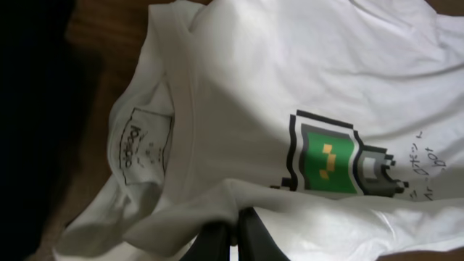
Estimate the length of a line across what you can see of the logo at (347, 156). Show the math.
Real size ≈ 6.9 cm
Edge pixels: (343, 192), (352, 125)
Size in the image = sqrt((352 - 343)^2 + (192 - 125)^2) = 68 px
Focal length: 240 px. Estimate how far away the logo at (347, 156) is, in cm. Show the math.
Distance = focal length * real size / size in the image = 240 * 6.9 / 68 = 24.4 cm
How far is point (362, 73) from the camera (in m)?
0.259
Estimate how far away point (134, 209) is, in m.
0.164
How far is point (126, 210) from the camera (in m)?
0.164
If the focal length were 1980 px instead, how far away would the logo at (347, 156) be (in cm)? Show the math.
Distance = focal length * real size / size in the image = 1980 * 6.9 / 68 = 200.9 cm
